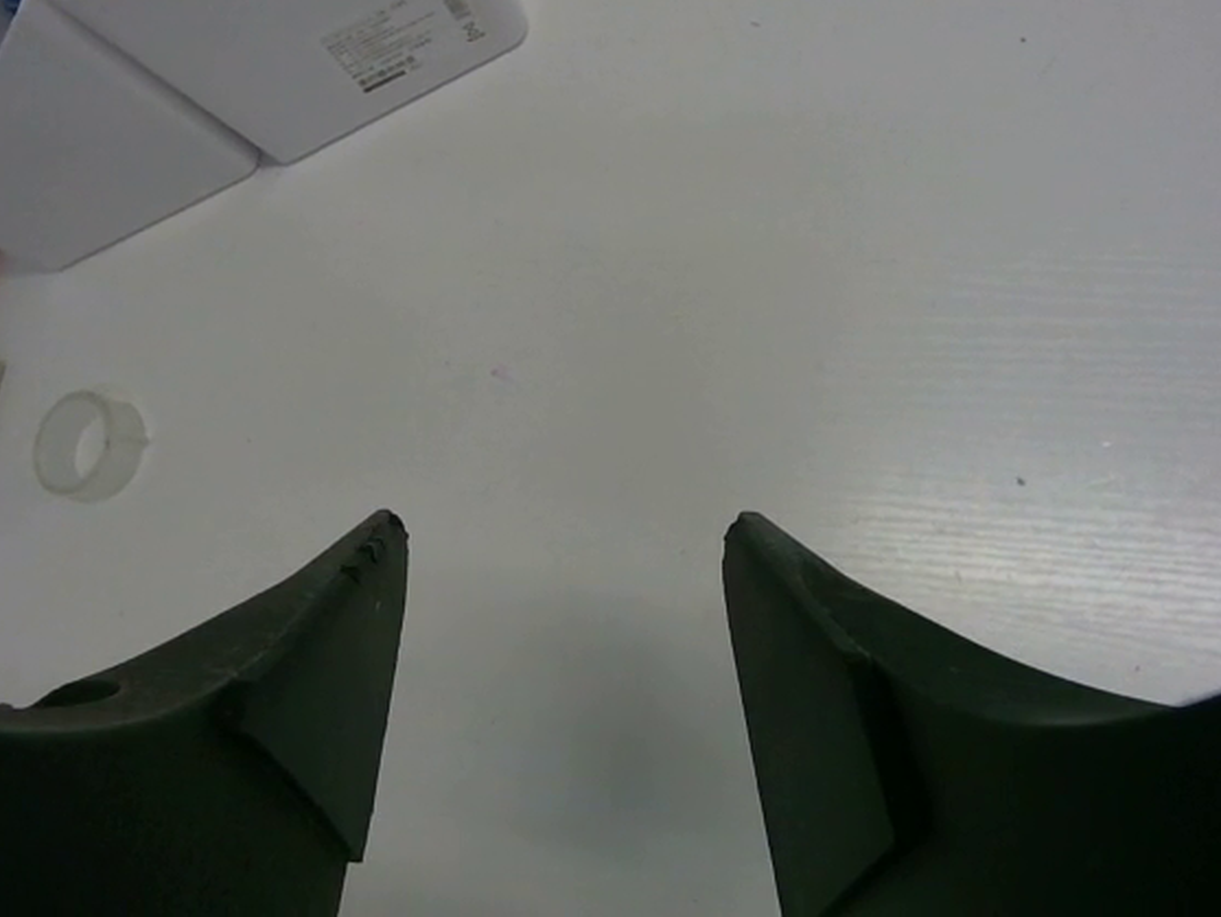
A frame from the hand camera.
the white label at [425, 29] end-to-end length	62 mm
